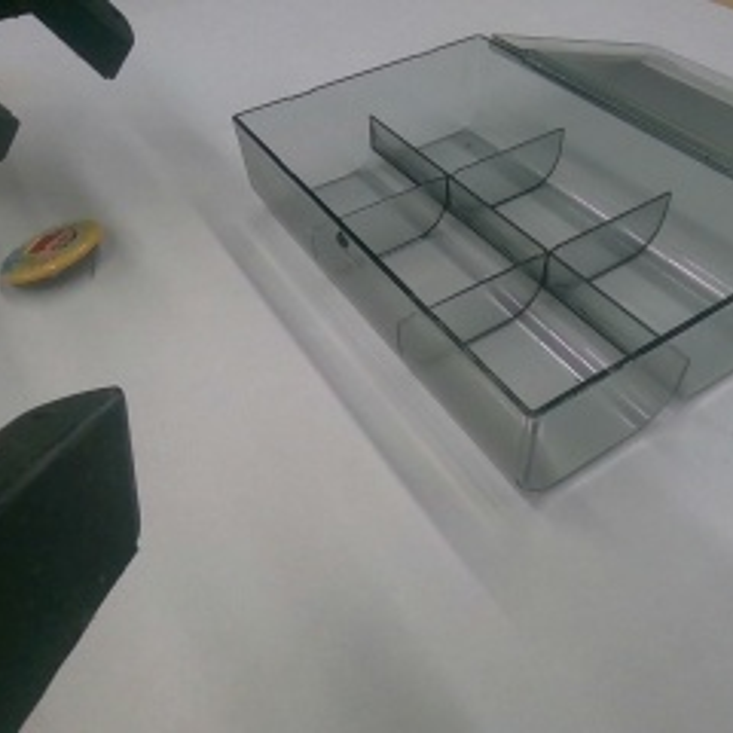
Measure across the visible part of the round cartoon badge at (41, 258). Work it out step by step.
Physical size: about 4.4 cm
Edge pixels: (3, 282), (99, 222)
Apparent size = sqrt((99 - 3)^2 + (282 - 222)^2) = 113 px
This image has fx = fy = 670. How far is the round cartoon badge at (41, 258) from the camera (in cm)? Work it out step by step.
Distance from the camera = focal length * physical size / apparent size = 670 * 4.4 / 113 = 26.1 cm
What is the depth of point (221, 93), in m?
0.374
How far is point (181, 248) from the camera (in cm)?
28.1
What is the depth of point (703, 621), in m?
0.167
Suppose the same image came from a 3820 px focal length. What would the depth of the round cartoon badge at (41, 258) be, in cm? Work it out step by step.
Distance from the camera = focal length * physical size / apparent size = 3820 * 4.4 / 113 = 148.7 cm
